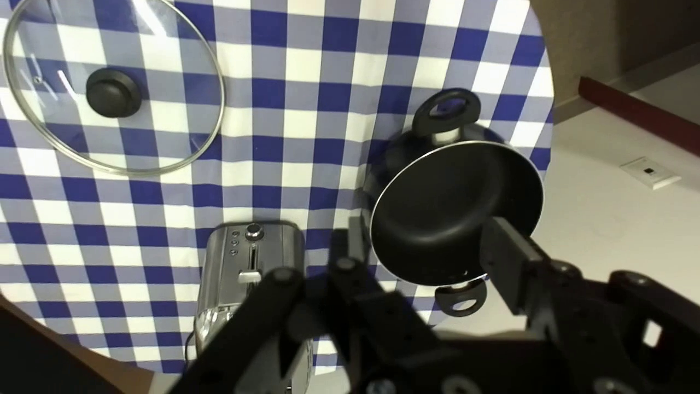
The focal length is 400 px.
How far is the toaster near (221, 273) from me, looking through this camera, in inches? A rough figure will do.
Maybe 21in.
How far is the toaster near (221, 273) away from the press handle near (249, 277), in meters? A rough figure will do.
Straight line: 0.06m.
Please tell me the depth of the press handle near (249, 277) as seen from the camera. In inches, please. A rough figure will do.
That's 20in.
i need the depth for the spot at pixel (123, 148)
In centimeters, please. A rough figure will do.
Roughly 54cm from the viewpoint.
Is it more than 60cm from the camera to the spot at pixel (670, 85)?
Yes
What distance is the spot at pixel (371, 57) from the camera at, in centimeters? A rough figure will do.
It's 52cm away.
